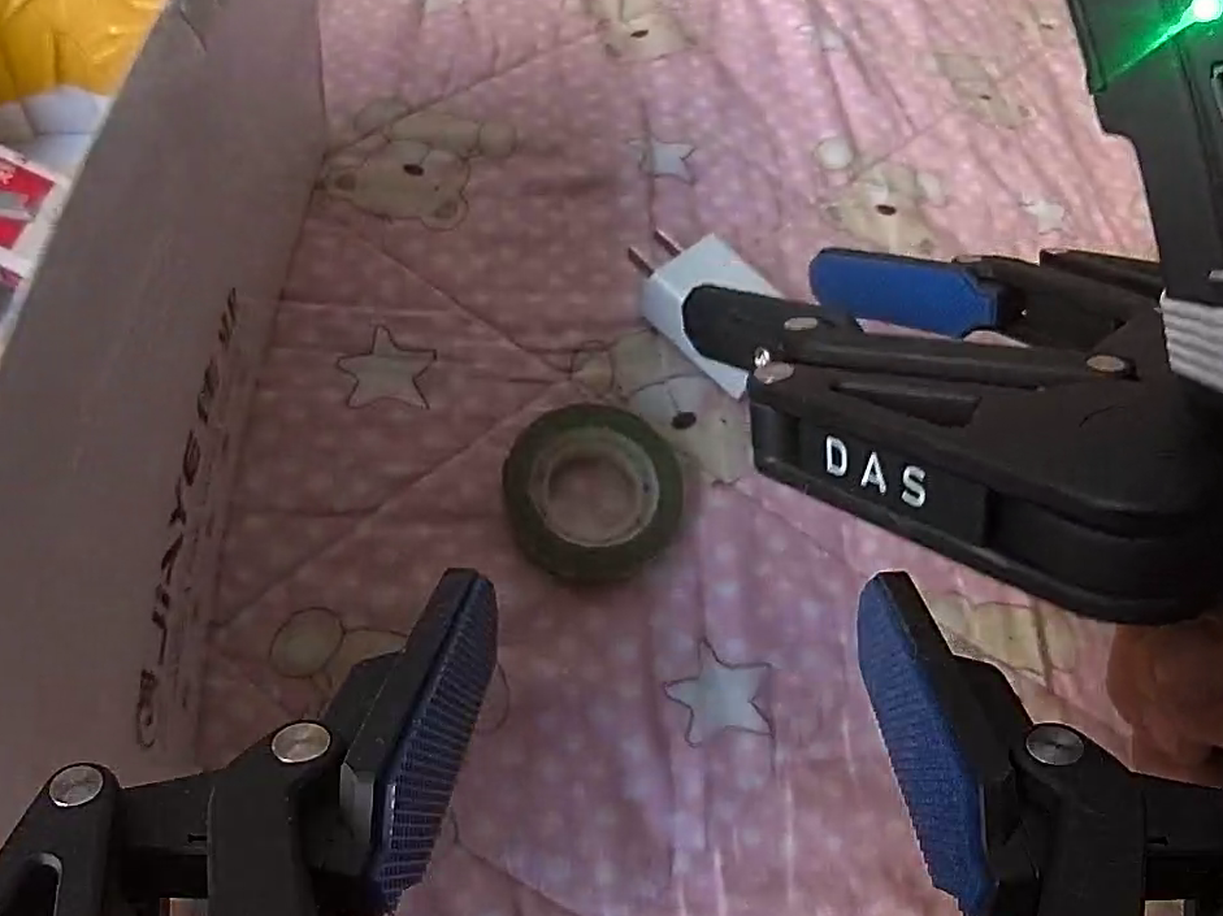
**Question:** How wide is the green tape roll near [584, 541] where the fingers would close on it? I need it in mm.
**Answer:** Something like 48 millimeters.

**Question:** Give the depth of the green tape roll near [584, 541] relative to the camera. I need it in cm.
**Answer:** It's roughly 20.5 centimeters from the lens.

